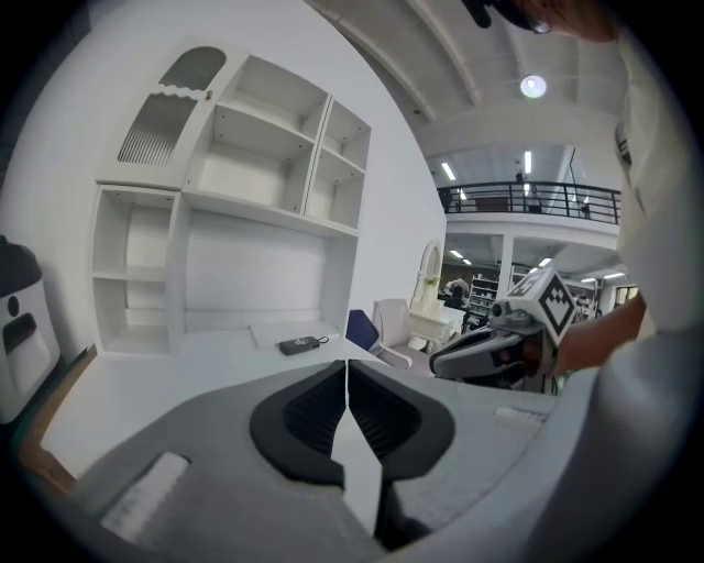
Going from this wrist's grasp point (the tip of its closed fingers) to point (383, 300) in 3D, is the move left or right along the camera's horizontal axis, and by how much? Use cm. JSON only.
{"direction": "right", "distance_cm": 28.8}

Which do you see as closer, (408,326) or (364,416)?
(364,416)

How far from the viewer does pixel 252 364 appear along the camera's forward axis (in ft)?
1.53

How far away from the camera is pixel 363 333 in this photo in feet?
3.92

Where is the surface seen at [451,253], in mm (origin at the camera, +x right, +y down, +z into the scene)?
(3562, -859, 5193)

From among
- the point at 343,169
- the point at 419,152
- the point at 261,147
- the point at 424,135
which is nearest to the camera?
the point at 261,147

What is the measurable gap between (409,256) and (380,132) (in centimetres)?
118.1

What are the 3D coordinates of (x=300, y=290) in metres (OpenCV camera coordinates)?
(-0.263, 0.070, 0.887)

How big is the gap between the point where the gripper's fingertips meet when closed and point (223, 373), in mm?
521

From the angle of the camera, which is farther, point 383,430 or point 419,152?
point 419,152

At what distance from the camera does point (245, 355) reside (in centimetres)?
50.0

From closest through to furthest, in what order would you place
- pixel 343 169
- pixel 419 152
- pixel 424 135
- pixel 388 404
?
pixel 388 404 → pixel 343 169 → pixel 419 152 → pixel 424 135

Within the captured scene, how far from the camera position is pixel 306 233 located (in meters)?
0.86

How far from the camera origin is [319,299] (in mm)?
973

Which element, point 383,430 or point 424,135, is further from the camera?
point 424,135

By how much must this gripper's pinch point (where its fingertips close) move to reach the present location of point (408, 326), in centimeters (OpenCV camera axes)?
(59.7, 43.3, 148.0)

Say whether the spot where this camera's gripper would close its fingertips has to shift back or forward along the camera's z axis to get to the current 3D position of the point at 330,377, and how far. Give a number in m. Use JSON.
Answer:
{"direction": "back", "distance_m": 0.030}

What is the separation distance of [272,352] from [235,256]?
441 millimetres

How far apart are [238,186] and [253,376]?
29.60 inches

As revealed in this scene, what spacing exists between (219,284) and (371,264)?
979 mm

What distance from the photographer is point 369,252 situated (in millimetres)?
1210

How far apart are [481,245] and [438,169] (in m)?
2.75

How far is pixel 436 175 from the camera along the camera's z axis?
4.49m

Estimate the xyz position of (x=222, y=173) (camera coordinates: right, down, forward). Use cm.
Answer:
(-54.1, -45.2, 54.0)

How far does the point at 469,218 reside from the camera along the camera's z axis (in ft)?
11.46

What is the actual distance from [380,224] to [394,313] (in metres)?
0.79

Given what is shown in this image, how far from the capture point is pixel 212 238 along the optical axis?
577mm
